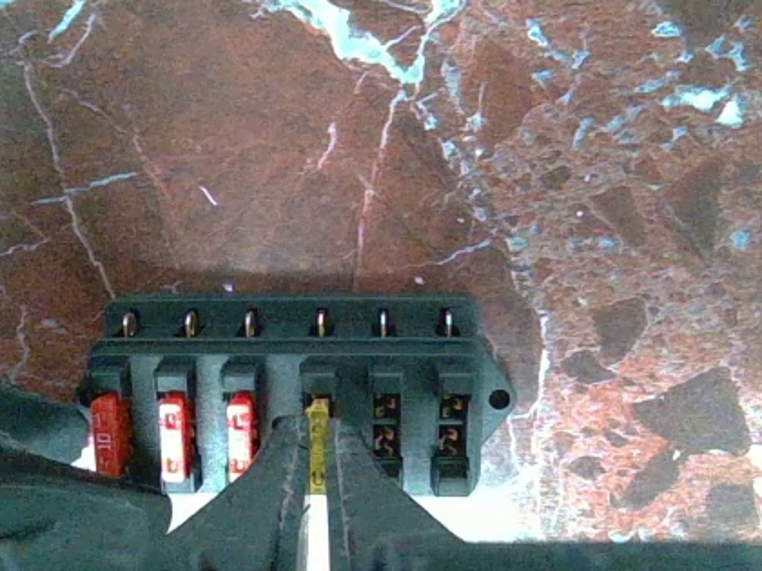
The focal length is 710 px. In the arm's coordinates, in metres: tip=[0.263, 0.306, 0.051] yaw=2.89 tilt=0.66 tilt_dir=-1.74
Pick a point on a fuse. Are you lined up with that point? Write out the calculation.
Fuse: at (109, 408)
Going straight down, the gripper lands at: (306, 411)
Offset right in the image ≈ -0.045 m
Offset up in the image ≈ 0.001 m
Image right, in the arm's axes = (cos(yaw), sin(yaw)) = (cos(2.89), sin(2.89)) = (-0.969, 0.249)
Image up, in the arm's axes = (-sin(yaw), cos(yaw)) = (-0.249, -0.969)
Move = offset right × image right + offset up × image up = -0.045 × (-0.969, 0.249) + 0.001 × (-0.249, -0.969) = (0.043, -0.012) m
New position = tip + move = (0.263, 0.306) + (0.043, -0.012) = (0.306, 0.294) m
Distance to move = √(0.043² + (-0.012)²) = 0.045 m
Lined up (within 0.02 m)? 0.045 ≥ 0.02, so no
